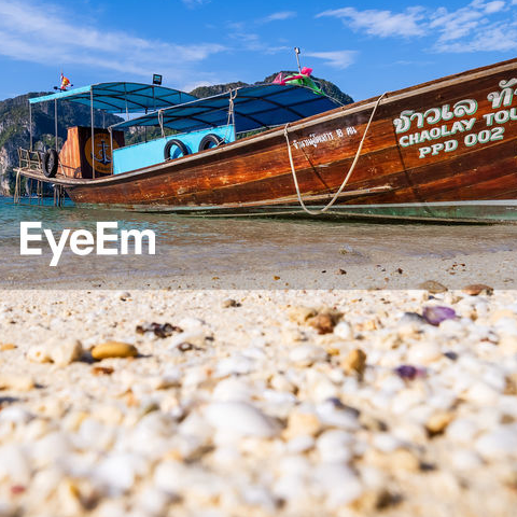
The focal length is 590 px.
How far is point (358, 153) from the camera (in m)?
3.780
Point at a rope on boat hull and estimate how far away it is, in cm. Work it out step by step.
Position in the image: (349, 170)
Opposite edges: (297, 200), (385, 95)
Apparent size = sqrt((385 - 297)^2 + (200 - 95)^2) = 137 px
Physical size: about 94.2 cm
Distance = focal length * physical size / apparent size = 590 * 94.2 / 137 = 405.7 cm
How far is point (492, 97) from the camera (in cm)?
341.0
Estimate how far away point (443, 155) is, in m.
3.601
